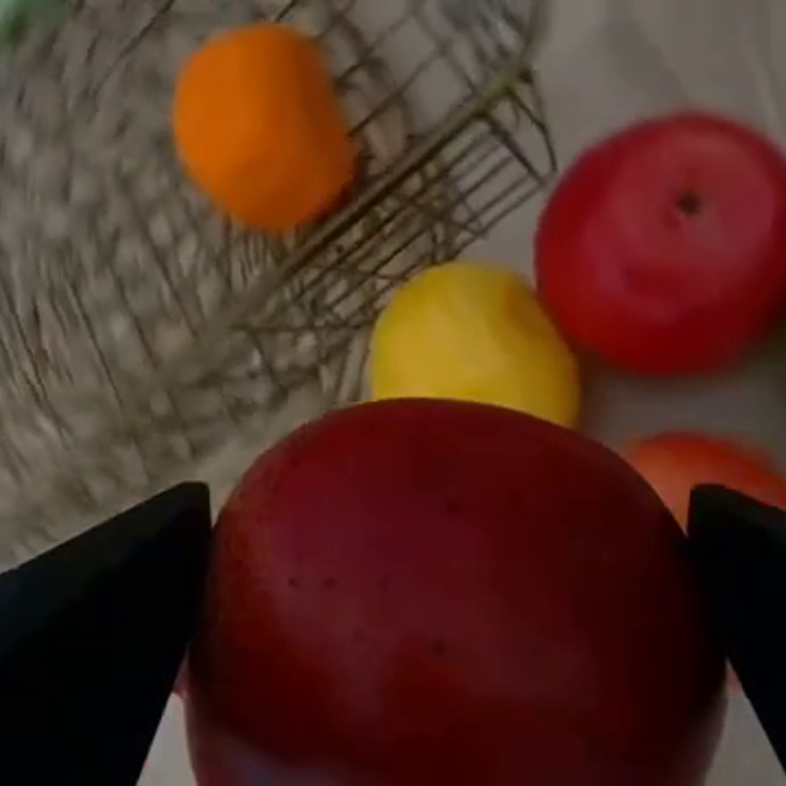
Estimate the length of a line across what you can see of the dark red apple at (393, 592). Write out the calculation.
Real size: about 6.7 cm
Opposite edges: (206, 592), (695, 592)
Apparent size = 695 - 206 = 489 px
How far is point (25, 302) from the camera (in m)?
0.404
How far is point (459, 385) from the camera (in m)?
0.226
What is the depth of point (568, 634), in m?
0.087
